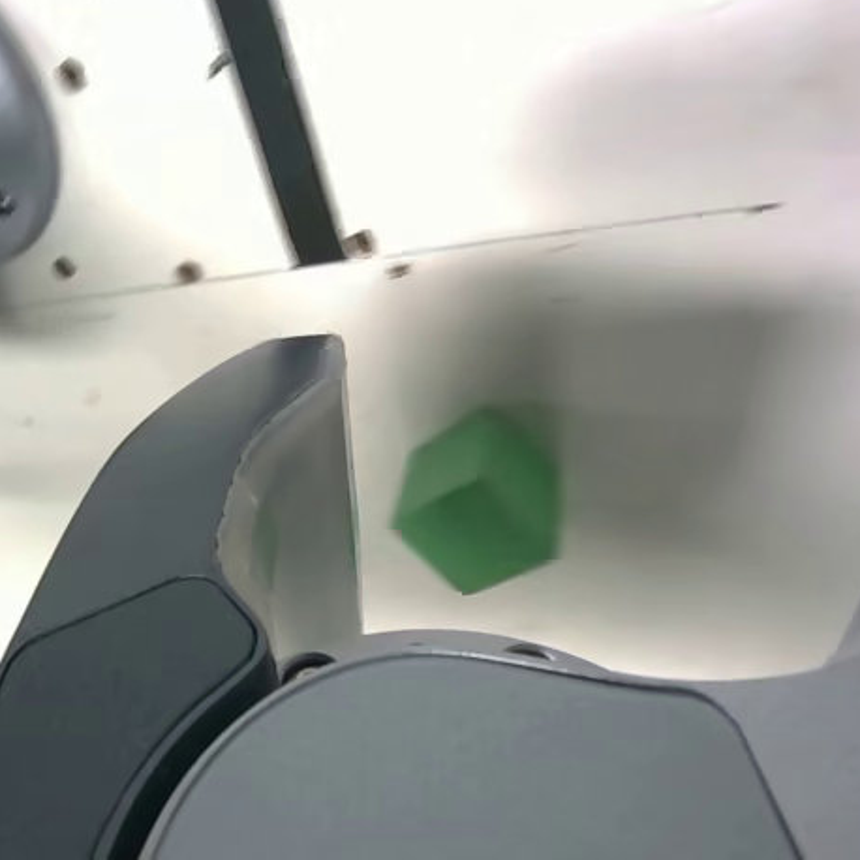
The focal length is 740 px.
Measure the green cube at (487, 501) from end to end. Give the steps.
Physical size ≈ 5.9 cm
Opposite edges: (414, 549), (551, 460)
Apparent size = √((551 - 414)² + (549 - 460)²) = 163 px
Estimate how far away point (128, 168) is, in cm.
23.9
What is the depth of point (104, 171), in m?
0.242
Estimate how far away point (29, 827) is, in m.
0.057
